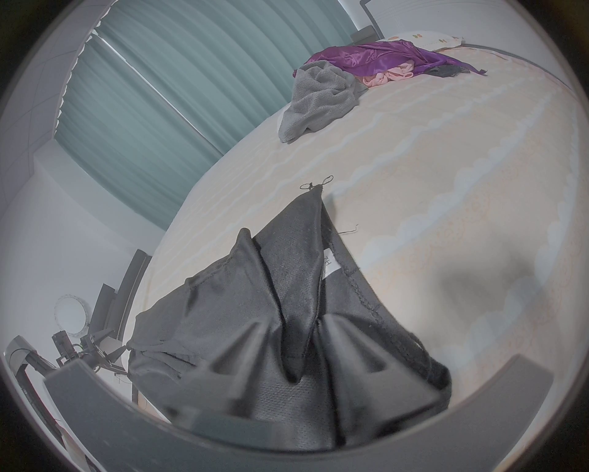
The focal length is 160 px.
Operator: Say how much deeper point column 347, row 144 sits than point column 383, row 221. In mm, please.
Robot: 77
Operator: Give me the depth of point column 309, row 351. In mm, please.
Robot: 96
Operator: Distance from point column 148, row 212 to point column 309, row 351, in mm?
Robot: 2692
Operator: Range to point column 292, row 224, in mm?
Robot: 153
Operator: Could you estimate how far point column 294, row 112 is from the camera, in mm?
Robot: 270
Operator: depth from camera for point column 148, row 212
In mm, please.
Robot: 1752
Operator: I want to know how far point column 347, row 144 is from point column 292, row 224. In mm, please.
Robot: 131
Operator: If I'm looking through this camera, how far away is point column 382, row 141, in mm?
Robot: 148
